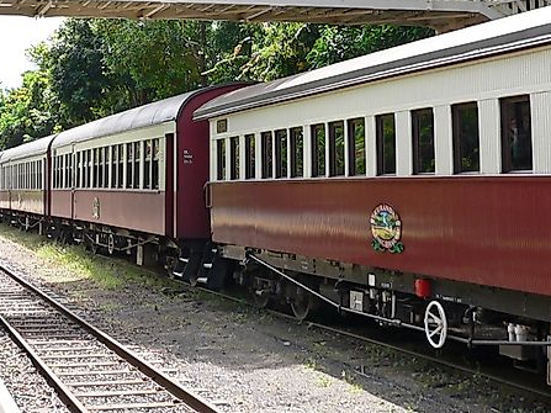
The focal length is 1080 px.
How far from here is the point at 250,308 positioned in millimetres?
16401

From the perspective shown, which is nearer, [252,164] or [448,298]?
[448,298]

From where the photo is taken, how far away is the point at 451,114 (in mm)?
9792

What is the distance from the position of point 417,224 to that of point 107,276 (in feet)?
39.6

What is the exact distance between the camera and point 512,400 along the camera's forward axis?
9.73 metres

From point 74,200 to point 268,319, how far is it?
1343 centimetres

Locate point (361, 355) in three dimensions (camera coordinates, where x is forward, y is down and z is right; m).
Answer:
(12.16, 1.65, 0.95)

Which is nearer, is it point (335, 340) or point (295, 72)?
point (335, 340)

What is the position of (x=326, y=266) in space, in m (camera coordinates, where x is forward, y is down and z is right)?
(12.80, 0.71, 0.59)

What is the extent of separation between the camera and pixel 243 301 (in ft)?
55.6

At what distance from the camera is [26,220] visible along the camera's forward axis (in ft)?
128

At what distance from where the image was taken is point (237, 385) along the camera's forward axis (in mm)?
10698

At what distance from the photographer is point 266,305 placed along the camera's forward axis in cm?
1635

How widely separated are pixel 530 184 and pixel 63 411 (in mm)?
4547

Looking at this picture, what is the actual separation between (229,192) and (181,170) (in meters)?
2.11

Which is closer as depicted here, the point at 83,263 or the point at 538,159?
the point at 538,159

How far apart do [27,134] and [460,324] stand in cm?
5304

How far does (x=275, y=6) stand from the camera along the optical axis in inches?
690

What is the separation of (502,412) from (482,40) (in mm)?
3134

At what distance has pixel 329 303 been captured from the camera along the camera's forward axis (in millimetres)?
13934

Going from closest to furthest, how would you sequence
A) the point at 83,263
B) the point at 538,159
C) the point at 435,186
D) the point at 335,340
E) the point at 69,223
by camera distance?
1. the point at 538,159
2. the point at 435,186
3. the point at 335,340
4. the point at 83,263
5. the point at 69,223

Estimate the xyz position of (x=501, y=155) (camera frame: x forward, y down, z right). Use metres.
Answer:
(9.10, -0.42, 1.88)

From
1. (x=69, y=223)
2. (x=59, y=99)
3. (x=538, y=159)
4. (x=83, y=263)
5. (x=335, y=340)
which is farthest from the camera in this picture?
(x=59, y=99)
